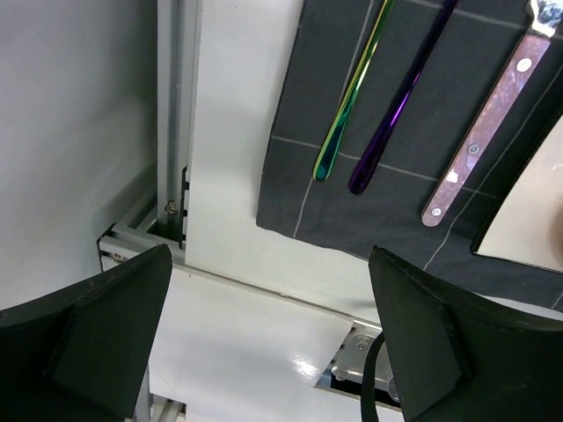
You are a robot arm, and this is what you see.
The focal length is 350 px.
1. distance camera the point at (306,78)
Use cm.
About 19.2 cm.
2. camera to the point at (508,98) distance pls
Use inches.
About 6.9 in.
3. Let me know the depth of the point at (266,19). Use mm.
About 181 mm.
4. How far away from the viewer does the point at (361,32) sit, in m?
About 0.174 m.
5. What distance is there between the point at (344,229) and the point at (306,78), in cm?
About 10.6 cm.
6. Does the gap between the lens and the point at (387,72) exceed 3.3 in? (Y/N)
Y.
